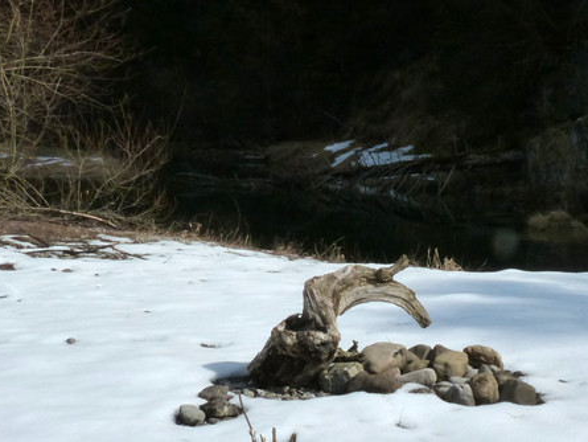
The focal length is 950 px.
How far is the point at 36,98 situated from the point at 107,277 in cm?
443

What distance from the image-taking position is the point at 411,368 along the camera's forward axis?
3.42 metres

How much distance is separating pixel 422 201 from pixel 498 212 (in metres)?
2.60

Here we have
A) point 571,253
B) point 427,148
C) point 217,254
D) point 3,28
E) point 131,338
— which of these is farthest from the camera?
point 427,148

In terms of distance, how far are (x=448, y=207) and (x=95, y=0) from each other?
10810mm

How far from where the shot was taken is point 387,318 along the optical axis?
15.1ft

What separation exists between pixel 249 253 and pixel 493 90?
20168 millimetres

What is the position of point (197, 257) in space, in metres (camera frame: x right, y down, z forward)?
(-0.77, 0.29, 7.87)

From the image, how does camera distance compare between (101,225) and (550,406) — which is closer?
(550,406)

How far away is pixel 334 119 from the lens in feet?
106

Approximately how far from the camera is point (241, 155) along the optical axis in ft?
105

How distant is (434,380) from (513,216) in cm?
1658

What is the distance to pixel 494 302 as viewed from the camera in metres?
4.95

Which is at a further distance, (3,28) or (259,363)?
(3,28)

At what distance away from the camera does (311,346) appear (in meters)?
3.38

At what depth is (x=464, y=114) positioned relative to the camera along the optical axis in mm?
27689

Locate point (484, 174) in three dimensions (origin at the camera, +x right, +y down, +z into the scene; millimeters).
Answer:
(4652, -1155, 22941)

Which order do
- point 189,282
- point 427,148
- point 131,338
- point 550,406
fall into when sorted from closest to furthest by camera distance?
point 550,406 < point 131,338 < point 189,282 < point 427,148

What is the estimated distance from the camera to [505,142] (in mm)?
25356

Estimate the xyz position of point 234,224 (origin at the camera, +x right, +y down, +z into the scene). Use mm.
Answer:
(-1110, 63, 18488)

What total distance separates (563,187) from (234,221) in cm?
700

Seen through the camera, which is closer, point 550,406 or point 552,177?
point 550,406

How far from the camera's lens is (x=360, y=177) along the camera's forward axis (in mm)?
25453
